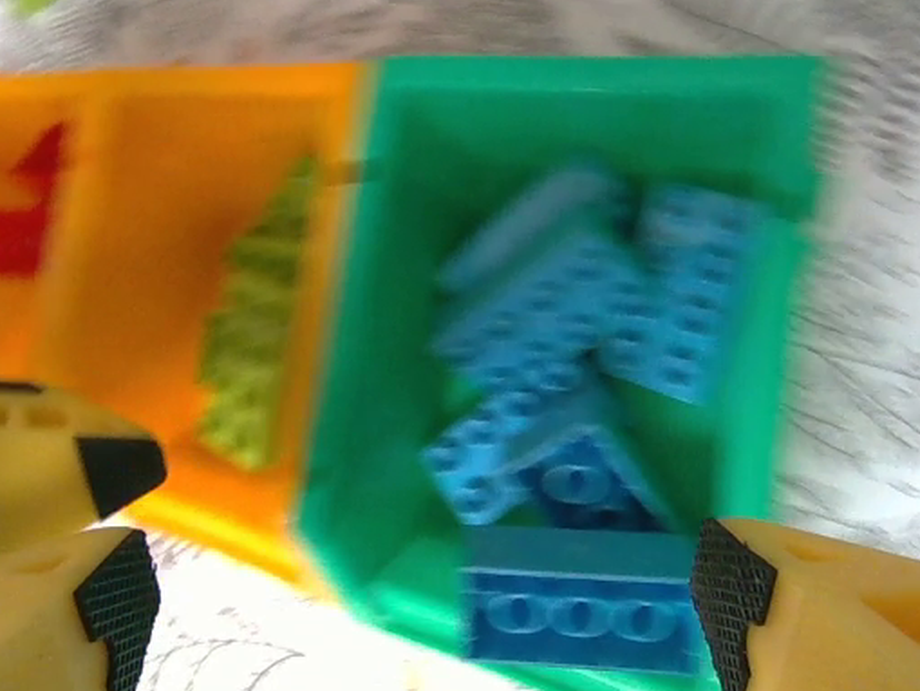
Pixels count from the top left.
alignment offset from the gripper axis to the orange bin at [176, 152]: left 92 mm and up 4 mm
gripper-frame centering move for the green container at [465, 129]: right 15 mm and up 23 mm
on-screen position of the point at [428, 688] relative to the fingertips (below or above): below
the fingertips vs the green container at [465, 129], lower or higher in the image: lower
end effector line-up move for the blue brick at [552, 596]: right 35 mm and down 79 mm
